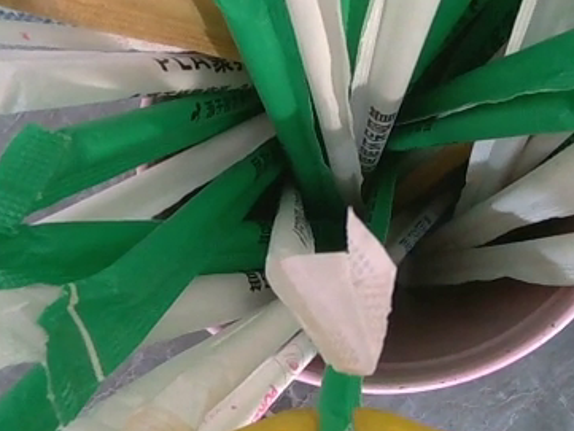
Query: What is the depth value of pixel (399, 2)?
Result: 0.083 metres, roughly.
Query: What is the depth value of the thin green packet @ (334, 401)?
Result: 0.090 metres, roughly.
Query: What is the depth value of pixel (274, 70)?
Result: 0.106 metres, roughly.
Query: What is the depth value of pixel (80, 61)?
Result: 0.106 metres, roughly.
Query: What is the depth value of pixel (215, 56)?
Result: 0.133 metres, roughly.
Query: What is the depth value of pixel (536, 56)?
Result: 0.087 metres, roughly.
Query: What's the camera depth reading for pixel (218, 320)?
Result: Depth: 0.125 metres.
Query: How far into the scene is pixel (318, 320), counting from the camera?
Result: Roughly 0.071 metres.
